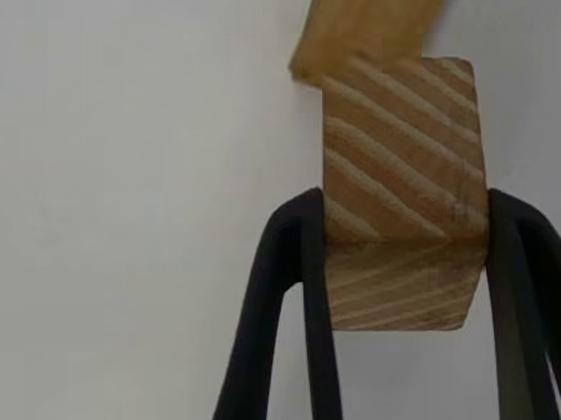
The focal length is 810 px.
**Question:** Work out how far the spot at 157,216 is from the camera's viewpoint. Report lengths in m. Number only.
**Answer:** 0.272

**Question:** Estimate how far from the lens the spot at 182,390 is. Report lengths in m. Number only.
**Answer:** 0.288

**Question:** Can you estimate how far the spot at 182,390 is from the spot at 213,168 (m)? Number only.
**Answer:** 0.082

**Question:** What's the depth of the spot at 74,167 in this frame (m)? Number only.
**Answer:** 0.269

